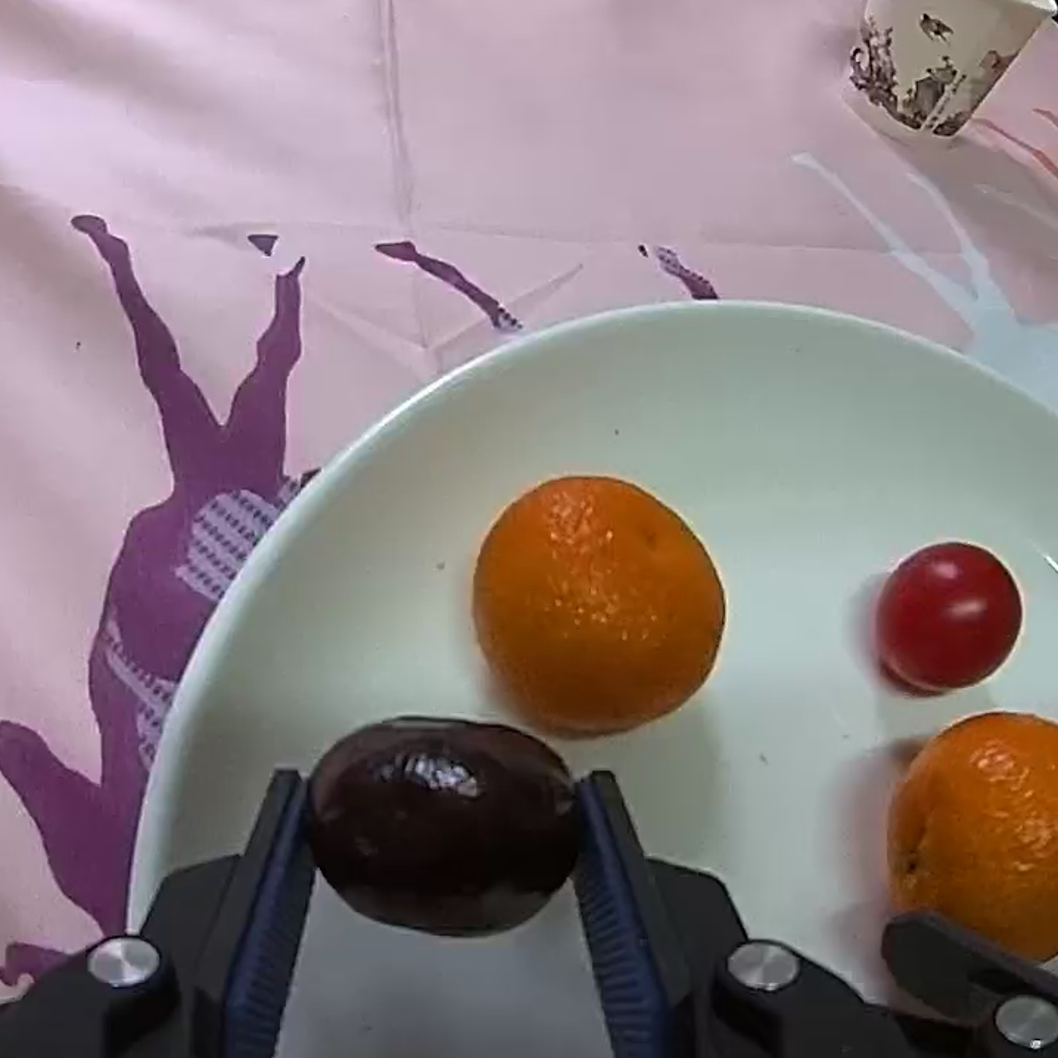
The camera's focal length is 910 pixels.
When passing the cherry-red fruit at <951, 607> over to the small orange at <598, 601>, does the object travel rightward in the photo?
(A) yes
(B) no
(B) no
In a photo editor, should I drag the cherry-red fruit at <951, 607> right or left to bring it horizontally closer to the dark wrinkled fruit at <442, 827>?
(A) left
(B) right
(A) left
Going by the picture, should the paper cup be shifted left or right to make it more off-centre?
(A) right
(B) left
(A) right
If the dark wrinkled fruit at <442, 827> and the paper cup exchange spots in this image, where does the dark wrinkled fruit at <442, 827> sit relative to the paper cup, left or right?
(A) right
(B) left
(A) right
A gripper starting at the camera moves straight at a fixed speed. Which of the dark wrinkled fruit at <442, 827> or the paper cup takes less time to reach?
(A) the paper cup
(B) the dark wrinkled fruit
(B) the dark wrinkled fruit
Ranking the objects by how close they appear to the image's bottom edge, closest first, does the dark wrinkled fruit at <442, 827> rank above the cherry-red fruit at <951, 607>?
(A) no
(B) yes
(B) yes
